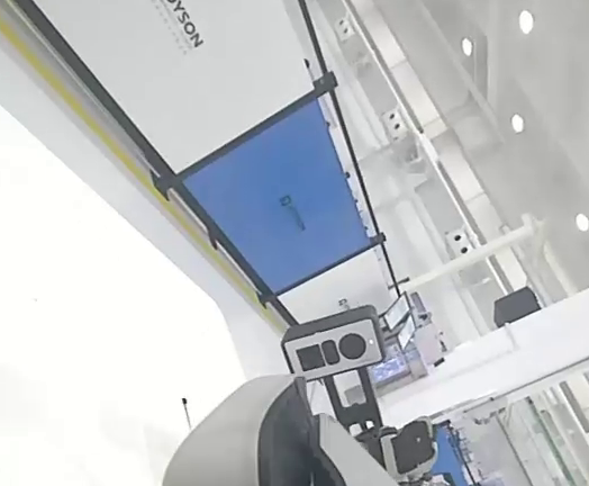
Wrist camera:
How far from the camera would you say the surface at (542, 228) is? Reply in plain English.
The surface at (542, 228) sits about 494 centimetres away.
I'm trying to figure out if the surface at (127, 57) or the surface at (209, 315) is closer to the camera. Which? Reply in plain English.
The surface at (209, 315), I think.
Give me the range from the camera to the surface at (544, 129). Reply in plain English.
The depth is 511 centimetres.
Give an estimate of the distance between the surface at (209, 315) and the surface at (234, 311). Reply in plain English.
Close to 232 centimetres.
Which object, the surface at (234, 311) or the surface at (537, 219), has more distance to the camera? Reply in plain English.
I think the surface at (537, 219).
